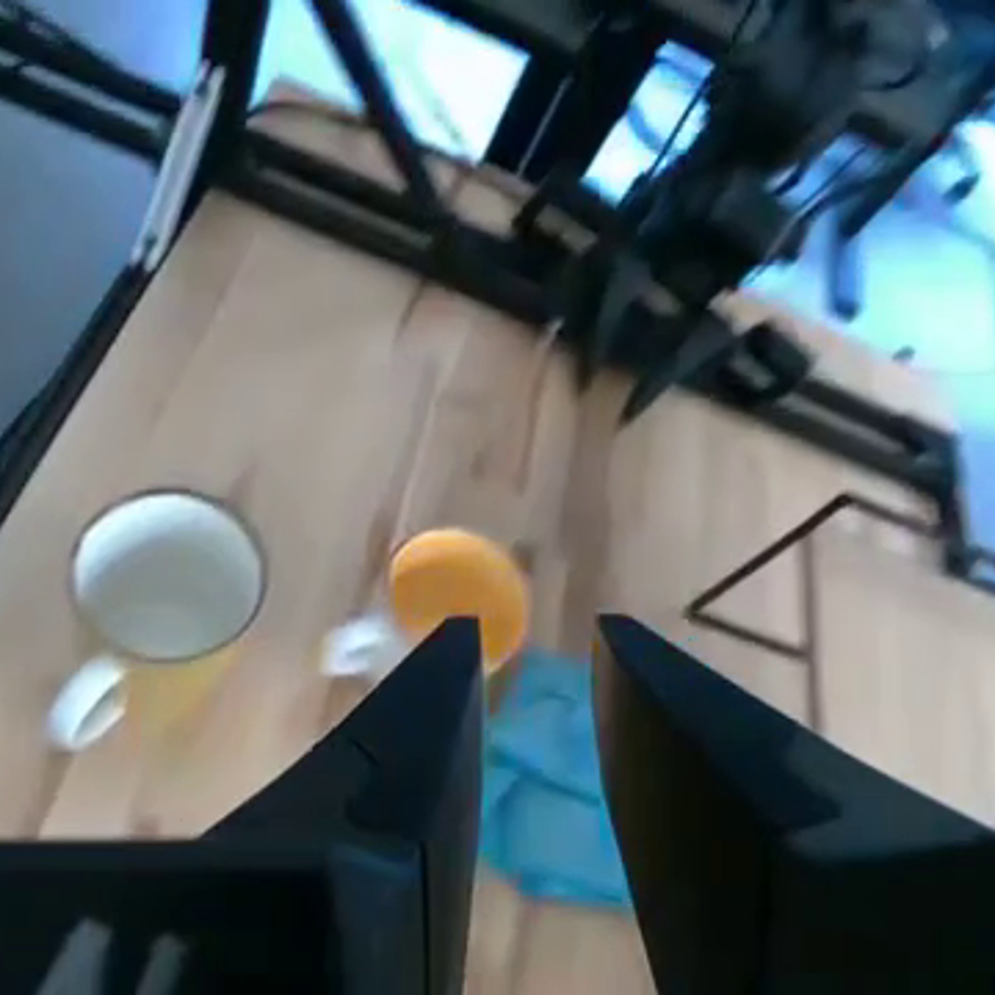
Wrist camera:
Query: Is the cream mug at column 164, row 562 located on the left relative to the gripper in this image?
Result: Yes.
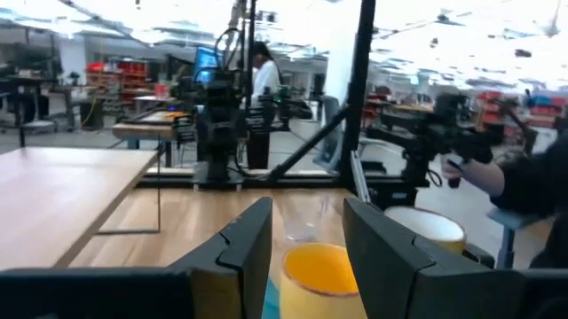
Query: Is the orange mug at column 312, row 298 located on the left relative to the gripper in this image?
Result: No.
